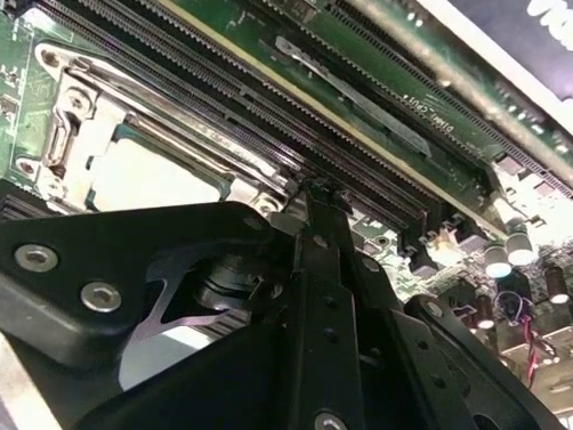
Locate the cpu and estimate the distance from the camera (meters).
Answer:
(145, 172), 0.156 meters

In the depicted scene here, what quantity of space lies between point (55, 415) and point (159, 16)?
0.101m

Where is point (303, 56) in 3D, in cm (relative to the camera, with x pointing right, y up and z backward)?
(0.4, 3.8, -11.0)

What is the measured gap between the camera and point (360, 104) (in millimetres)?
126

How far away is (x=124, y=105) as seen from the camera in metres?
0.142

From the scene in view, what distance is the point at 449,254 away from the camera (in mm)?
142

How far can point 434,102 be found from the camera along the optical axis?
12.7cm

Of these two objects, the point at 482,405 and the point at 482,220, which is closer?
the point at 482,405

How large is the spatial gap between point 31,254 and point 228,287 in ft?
0.160

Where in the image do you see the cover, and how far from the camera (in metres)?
(82, 110), 0.143 metres

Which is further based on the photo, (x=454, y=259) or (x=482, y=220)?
(x=454, y=259)

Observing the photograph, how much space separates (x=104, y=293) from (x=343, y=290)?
48 millimetres

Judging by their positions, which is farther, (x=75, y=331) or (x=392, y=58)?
(x=392, y=58)

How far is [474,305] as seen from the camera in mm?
175

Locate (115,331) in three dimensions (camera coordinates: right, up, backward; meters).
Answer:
(-0.026, -0.018, -0.067)

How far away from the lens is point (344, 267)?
0.396ft

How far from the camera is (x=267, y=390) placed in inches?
2.80

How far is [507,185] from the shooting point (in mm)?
142

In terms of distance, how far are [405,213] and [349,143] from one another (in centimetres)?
3.4
